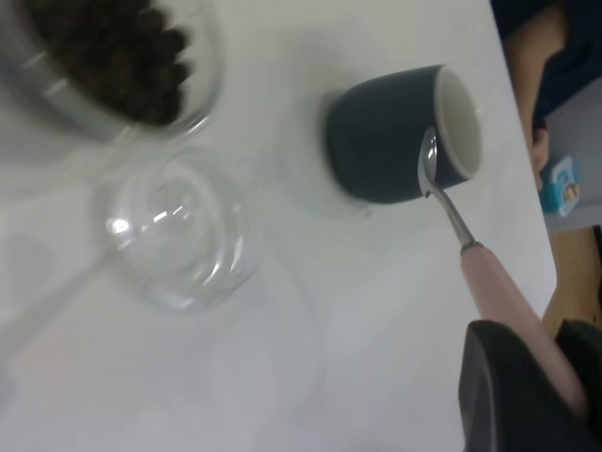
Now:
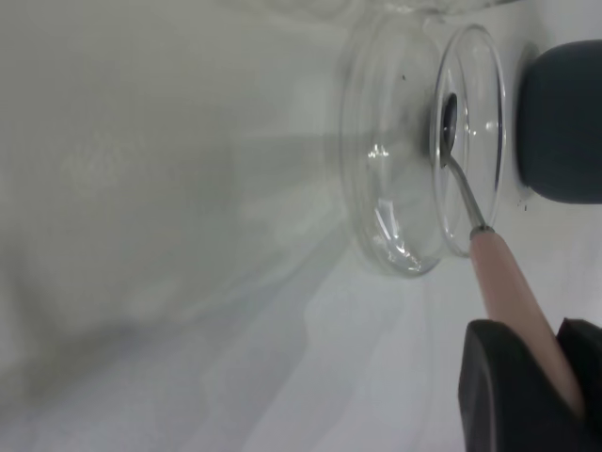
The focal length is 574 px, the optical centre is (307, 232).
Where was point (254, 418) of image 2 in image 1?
[88, 434]
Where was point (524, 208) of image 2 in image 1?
[366, 215]
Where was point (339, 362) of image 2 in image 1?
[164, 383]
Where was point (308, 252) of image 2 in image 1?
[110, 322]
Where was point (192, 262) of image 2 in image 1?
[8, 356]
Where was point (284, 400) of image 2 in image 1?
[114, 418]
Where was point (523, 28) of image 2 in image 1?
[319, 85]
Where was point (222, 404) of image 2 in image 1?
[57, 430]
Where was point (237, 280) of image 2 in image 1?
[48, 356]
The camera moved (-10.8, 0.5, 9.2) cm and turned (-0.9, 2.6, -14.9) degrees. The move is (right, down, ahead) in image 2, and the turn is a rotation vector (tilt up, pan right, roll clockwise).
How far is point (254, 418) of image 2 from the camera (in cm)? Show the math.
Same point in image 1: (88, 434)
Lens distortion: small
With the camera's turn undone = (88, 434) rotated by (0.9, -2.6, 14.9) degrees = (14, 361)
Parallax in x = 14 - 254 = -240 px
Pixels from centre = 14 - 307 = -293 px
Depth = (focal length * move right - pixels from centre * move ahead) / parallax = (574 * (-10.8) - (-293) * 9.2) / (-240) = (-6199.2 - (-2695.6)) / (-240) = -3503.6 / (-240) = 14.6 cm
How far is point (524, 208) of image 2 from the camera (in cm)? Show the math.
Same point in image 1: (366, 215)
Lens distortion: small
With the camera's turn undone = (366, 215) rotated by (0.9, -2.6, 14.9) degrees = (344, 218)
Parallax in x = 344 - 524 = -180 px
Pixels from centre = 344 - 307 = 37 px
Depth = (focal length * move right - pixels from centre * move ahead) / parallax = (574 * (-10.8) - 37 * 9.2) / (-180) = (-6199.2 - 340.4) / (-180) = -6539.6 / (-180) = 36.3 cm
